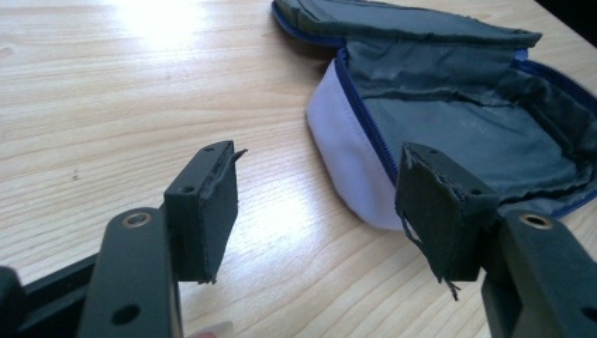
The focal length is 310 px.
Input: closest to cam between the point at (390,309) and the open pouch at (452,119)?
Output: The point at (390,309).
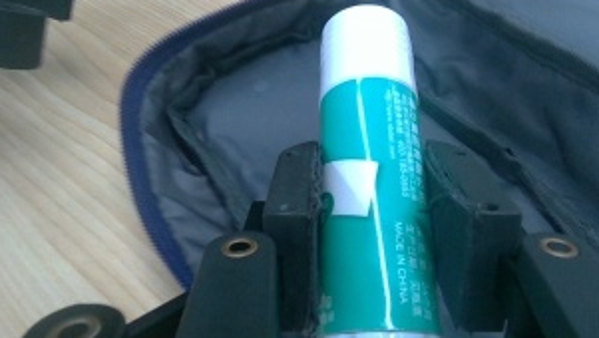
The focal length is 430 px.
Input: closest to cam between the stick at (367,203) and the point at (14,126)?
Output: The stick at (367,203).
